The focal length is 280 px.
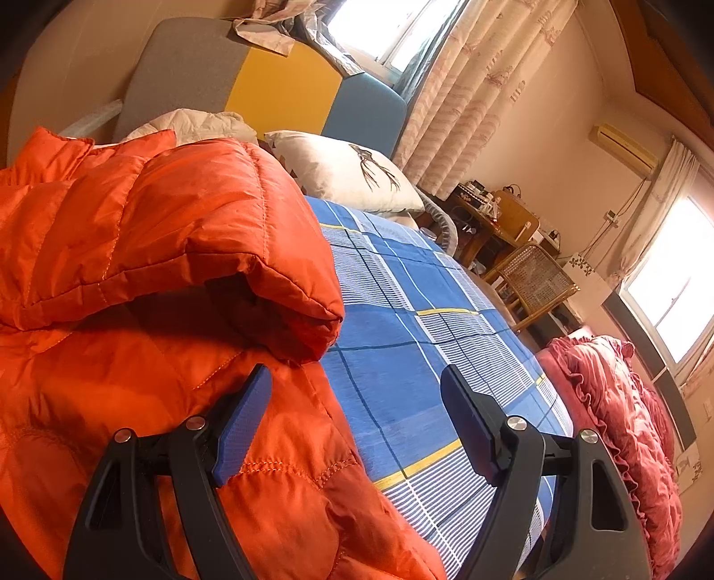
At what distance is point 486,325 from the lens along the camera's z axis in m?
0.395

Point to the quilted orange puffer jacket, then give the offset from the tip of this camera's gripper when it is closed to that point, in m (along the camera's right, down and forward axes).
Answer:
[147,232], offset (-0.079, -0.061, -0.051)

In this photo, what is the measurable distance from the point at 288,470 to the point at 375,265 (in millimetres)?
287

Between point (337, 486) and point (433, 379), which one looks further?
point (433, 379)

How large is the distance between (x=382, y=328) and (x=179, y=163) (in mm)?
221

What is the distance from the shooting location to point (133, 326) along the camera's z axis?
10.1 cm

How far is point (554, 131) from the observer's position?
153.8 centimetres

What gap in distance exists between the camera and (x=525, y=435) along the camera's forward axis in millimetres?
61

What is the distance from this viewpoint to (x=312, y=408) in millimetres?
126

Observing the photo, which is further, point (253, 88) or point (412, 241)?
point (253, 88)

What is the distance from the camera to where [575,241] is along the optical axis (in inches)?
79.21

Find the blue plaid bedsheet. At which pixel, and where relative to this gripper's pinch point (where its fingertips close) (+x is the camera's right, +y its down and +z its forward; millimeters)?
(402, 339), offset (42, 5, 137)

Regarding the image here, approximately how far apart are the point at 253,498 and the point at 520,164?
7.916 ft

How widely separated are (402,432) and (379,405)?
0.088 ft

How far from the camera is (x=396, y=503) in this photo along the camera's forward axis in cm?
13.2

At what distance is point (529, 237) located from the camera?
5.285 feet

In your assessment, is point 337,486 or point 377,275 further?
point 377,275

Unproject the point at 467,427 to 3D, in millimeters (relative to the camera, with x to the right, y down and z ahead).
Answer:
(36, 43, 79)

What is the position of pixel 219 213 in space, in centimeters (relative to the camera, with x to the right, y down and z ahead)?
(-5.0, -3.0, 8.6)
